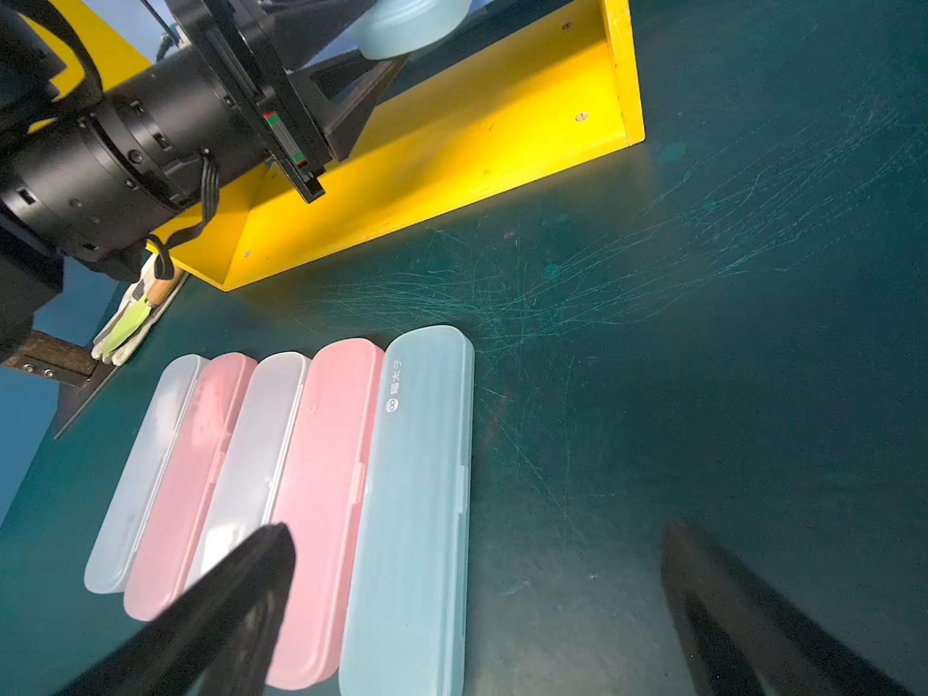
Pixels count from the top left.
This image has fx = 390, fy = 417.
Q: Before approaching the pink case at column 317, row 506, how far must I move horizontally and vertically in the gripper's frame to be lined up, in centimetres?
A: Left 11.7 cm, down 15.1 cm
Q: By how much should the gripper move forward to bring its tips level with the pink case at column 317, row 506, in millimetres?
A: 140 mm
